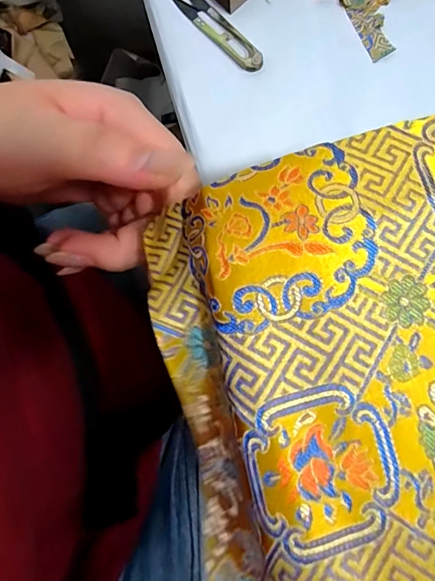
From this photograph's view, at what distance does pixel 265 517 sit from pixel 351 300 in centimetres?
6.6

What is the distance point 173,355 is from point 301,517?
0.200 ft

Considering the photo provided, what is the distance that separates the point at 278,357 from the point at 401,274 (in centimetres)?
4.7

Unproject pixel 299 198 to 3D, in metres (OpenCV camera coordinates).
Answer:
(0.028, -0.031, 0.134)

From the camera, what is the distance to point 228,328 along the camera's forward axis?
0.13 m

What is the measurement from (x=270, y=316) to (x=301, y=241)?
0.03m

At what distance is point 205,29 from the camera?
313 mm

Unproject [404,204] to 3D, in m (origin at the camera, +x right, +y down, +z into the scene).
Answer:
(0.062, -0.028, 0.129)

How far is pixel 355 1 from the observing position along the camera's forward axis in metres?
0.30

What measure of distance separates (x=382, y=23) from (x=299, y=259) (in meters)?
0.30

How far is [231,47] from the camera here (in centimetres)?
31.3

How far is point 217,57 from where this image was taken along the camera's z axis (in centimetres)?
31.7

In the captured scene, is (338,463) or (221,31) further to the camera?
(221,31)

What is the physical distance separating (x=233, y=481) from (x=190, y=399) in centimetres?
2.9

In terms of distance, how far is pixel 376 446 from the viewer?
13.1cm

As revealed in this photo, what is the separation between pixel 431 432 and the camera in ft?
0.43

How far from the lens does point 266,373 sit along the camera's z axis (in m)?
0.13

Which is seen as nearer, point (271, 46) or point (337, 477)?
point (337, 477)

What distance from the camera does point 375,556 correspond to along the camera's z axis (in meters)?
0.13

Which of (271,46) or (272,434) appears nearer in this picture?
(272,434)

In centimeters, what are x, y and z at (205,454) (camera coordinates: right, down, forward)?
(-0.3, 5.4, 16.2)
